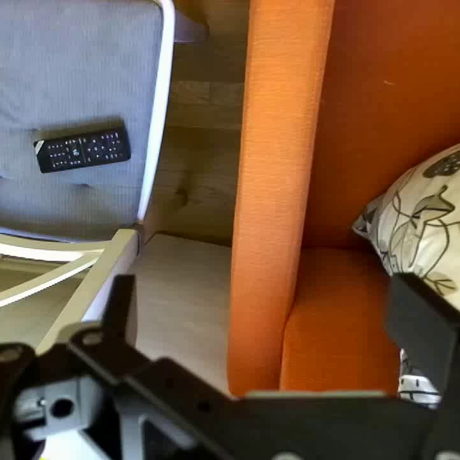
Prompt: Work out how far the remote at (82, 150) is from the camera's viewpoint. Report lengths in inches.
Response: 29.7in

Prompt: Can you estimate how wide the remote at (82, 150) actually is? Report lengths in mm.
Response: 53mm

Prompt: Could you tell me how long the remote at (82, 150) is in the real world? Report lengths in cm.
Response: 15.8cm

